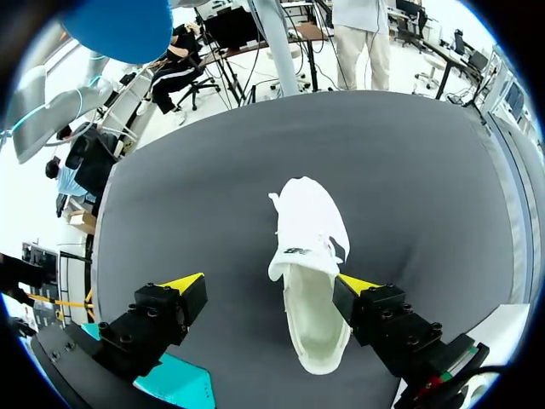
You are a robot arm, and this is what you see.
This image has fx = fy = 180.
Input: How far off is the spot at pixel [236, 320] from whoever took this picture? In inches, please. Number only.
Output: 11.1
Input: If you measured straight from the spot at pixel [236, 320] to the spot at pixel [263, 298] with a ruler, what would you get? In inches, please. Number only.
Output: 2.8
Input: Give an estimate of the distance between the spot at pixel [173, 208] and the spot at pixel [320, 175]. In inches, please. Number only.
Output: 13.9
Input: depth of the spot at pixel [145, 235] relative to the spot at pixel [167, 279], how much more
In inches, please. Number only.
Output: 2.4
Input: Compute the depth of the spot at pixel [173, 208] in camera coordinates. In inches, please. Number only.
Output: 15.9
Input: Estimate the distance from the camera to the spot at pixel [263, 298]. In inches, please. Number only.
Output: 11.3
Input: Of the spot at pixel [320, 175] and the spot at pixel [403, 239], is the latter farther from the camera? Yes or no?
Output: No
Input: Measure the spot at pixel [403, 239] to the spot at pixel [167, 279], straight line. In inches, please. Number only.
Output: 19.6
